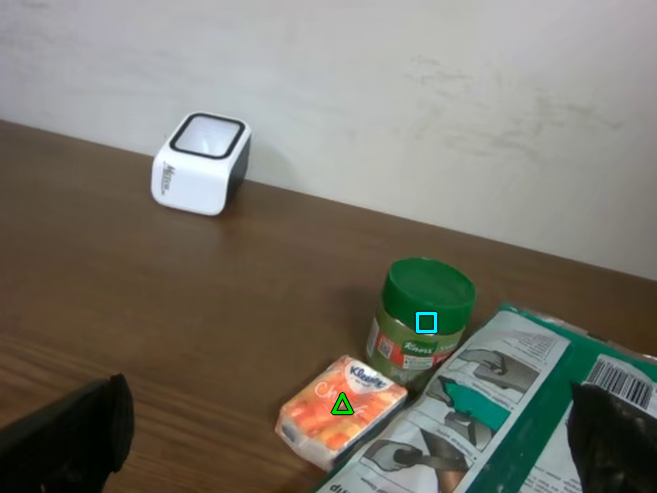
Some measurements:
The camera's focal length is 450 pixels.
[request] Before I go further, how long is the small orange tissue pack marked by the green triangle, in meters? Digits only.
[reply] 0.078
